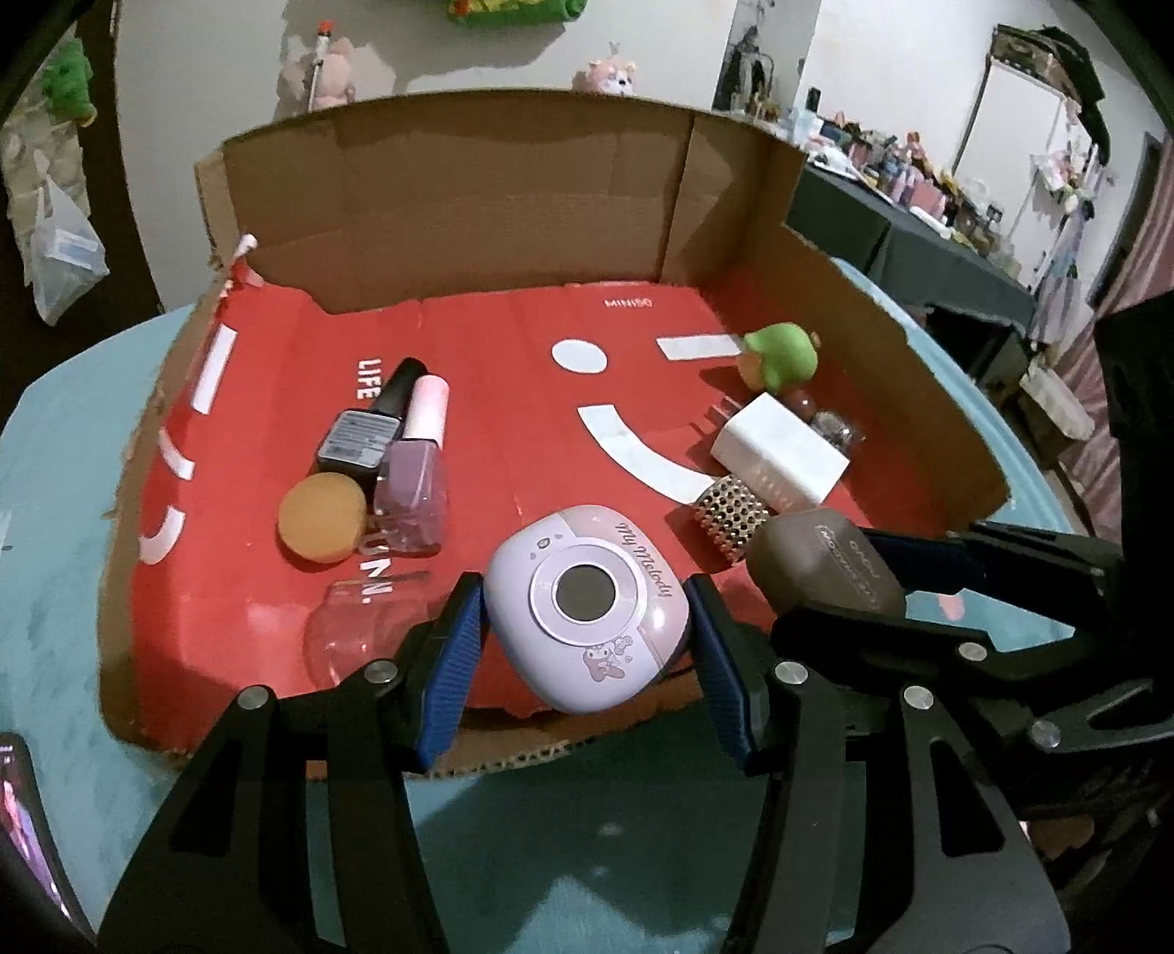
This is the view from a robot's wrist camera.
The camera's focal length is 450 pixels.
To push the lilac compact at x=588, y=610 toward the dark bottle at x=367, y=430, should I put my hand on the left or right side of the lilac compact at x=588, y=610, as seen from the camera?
Right.

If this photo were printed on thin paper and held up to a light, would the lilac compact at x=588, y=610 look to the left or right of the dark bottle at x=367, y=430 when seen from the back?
Left.

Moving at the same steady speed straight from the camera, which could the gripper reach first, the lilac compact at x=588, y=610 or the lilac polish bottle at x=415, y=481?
The lilac compact.

